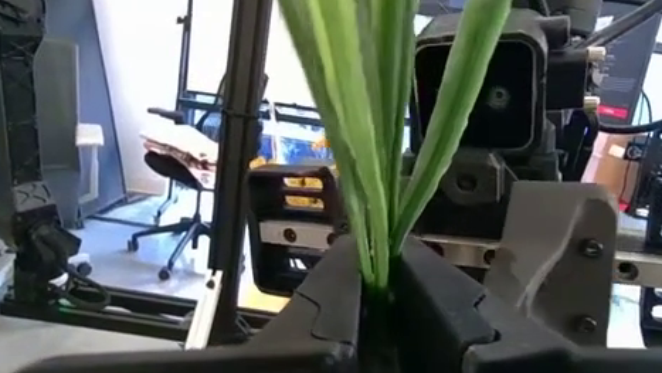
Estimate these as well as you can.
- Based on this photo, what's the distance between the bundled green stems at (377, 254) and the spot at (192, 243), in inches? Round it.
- ~110 inches
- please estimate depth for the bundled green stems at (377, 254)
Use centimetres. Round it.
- ~9 centimetres
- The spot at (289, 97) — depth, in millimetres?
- ~3073 millimetres
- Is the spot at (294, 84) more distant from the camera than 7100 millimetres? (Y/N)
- N
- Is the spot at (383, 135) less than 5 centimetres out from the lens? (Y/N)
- N
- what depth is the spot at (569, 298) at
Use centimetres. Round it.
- ~13 centimetres
